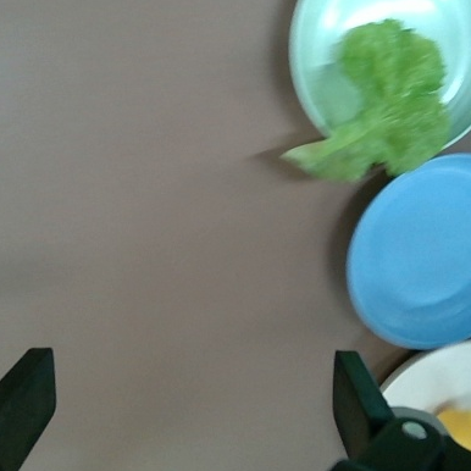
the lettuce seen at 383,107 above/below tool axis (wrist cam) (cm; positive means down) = -11.8
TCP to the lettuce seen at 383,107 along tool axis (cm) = 25.6
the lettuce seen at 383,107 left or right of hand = right
